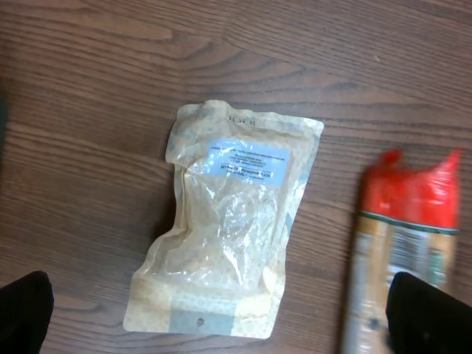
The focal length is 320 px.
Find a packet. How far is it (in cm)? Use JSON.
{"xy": [207, 283], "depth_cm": 29.5}
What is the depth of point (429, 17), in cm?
30.8
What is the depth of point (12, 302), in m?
0.078
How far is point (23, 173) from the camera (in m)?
0.318
